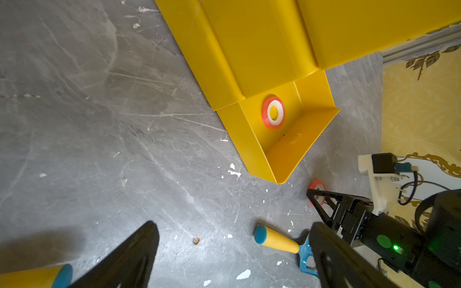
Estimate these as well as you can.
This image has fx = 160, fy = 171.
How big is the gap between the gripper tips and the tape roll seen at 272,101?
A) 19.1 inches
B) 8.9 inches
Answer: B)
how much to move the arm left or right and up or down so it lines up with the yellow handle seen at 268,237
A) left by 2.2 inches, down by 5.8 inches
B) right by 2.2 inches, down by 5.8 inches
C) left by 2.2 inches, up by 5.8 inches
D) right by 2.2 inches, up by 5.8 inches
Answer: B)
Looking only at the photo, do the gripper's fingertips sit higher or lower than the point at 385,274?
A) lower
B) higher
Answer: B)
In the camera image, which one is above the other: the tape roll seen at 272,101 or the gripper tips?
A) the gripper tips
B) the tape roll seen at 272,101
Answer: B)
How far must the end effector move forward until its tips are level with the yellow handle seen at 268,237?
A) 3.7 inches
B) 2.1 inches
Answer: A)
